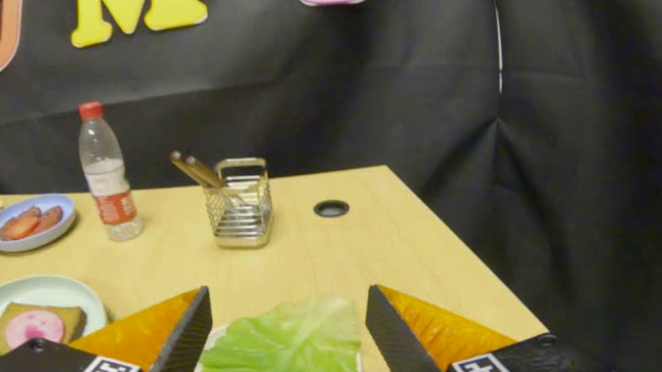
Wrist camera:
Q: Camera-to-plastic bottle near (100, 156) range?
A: Looks like 40.5 cm.
